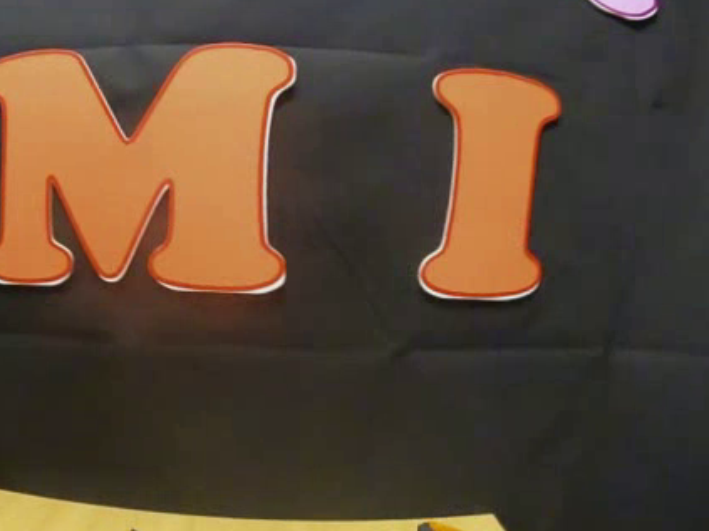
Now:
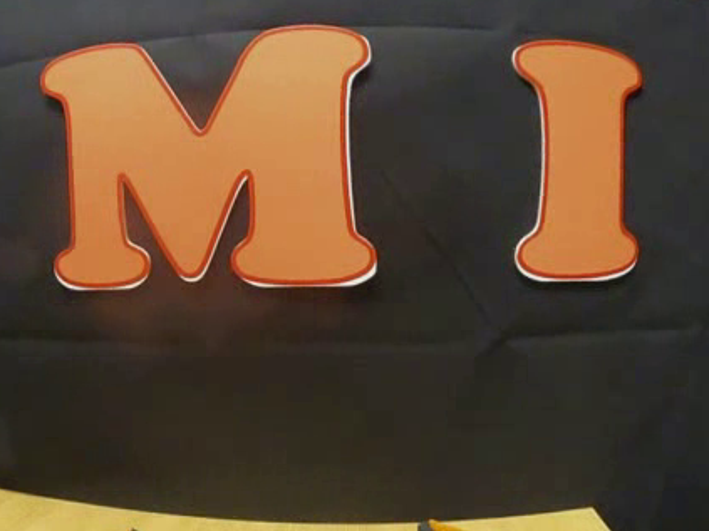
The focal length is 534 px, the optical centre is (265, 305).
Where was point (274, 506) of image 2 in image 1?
[181, 499]
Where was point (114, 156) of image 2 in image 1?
[45, 158]
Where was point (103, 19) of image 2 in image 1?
[48, 23]
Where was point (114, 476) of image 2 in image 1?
[29, 465]
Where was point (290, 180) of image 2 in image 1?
[209, 190]
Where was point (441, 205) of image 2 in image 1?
[350, 221]
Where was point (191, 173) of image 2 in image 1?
[117, 179]
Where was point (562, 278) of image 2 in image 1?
[464, 296]
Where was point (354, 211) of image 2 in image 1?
[267, 224]
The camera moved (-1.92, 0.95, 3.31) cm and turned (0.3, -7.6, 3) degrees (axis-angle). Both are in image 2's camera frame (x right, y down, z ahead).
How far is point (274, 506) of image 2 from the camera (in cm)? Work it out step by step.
In image 1: (181, 499)
Lens distortion: too large to triangulate
Depth ≈ 65.5 cm
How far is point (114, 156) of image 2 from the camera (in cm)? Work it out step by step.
In image 1: (45, 158)
Lens distortion: too large to triangulate
Depth ≈ 54.7 cm
